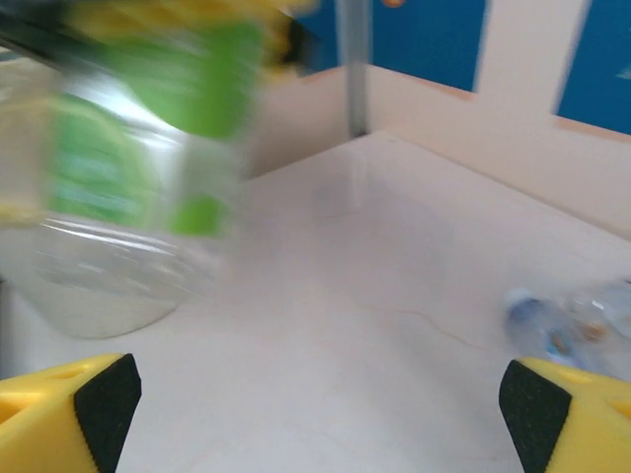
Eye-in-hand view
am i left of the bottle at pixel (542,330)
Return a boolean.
True
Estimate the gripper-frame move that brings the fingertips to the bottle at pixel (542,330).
21.0 cm right, then 16.7 cm down, then 21.3 cm forward
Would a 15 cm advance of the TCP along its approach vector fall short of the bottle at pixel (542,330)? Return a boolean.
True
